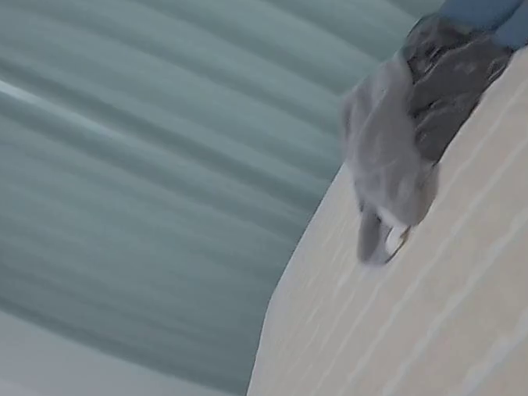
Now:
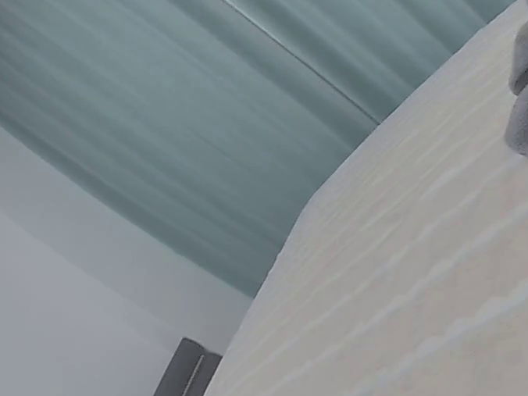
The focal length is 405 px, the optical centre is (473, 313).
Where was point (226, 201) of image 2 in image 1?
[196, 317]
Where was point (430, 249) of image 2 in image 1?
[337, 334]
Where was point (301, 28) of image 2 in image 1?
[218, 156]
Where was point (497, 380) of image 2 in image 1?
out of view
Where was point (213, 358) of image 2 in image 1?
out of view
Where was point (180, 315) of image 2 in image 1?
out of view
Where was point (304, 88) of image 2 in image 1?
[235, 205]
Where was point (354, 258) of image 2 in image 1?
[302, 347]
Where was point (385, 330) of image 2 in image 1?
[323, 390]
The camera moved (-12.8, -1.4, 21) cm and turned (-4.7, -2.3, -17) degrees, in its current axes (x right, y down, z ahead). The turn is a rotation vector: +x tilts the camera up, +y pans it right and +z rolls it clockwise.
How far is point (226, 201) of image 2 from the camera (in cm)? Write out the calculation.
Same point in image 1: (196, 317)
Lens distortion: too large to triangulate
Estimated depth ~ 188.6 cm
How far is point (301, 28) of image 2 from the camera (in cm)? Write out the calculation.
Same point in image 1: (218, 156)
Lens distortion: too large to triangulate
Estimated depth ~ 123.4 cm
